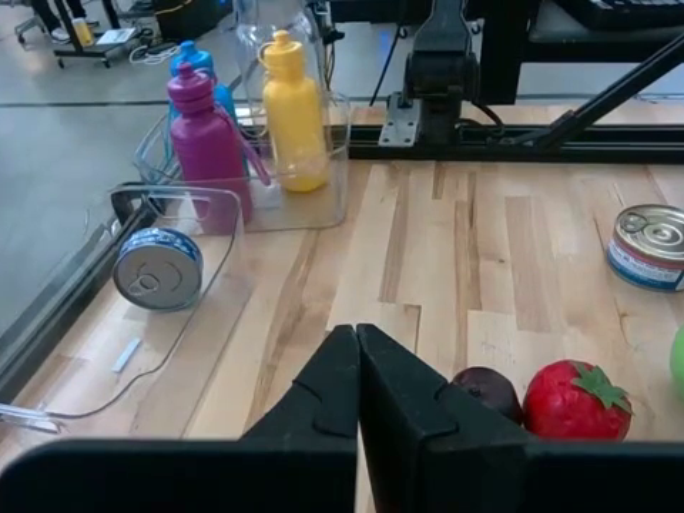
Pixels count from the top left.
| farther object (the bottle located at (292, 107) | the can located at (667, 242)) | the bottle |
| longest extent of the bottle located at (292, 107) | 195 mm |
